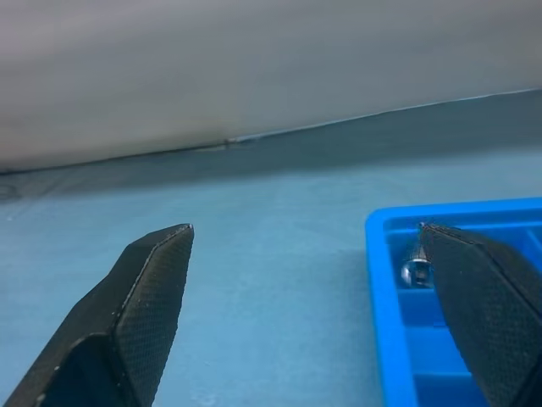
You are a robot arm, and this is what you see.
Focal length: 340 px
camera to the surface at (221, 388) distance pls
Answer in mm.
Close to 221 millimeters.
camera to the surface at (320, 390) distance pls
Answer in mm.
Close to 208 millimeters.
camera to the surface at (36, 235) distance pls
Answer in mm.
Close to 462 millimeters.
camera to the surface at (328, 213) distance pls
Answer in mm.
Close to 374 millimeters.
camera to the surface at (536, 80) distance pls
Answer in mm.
Close to 535 millimeters.
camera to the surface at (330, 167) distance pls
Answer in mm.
Close to 467 millimeters.
